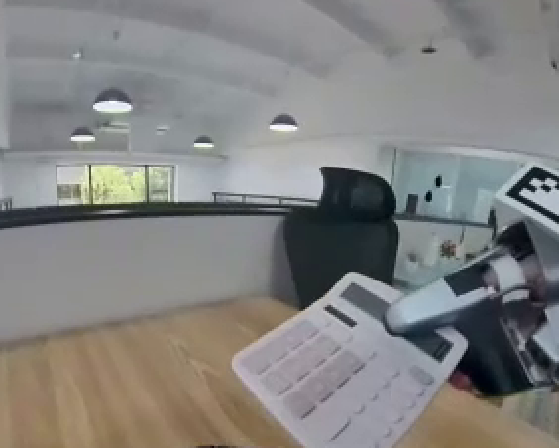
Assess if the calculator seen at <339, 367> is at a larger distance from the camera than pixel <242, 407>.
Answer: No.
Tell me: pixel <143, 165> or pixel <70, 262>, which is nearer the camera?
Answer: Pixel <70, 262>.
does pixel <46, 113> exceed 2 m in distance from the camera
Answer: Yes.
Find the distance between pixel <474, 191> and the camera.
Answer: ~5.23 m.
Can you tell how far pixel <203, 155> is from the camera?
Answer: ~6.76 m.
Guess how far pixel <250, 183> is from the lens.
Answer: ~6.50 m.
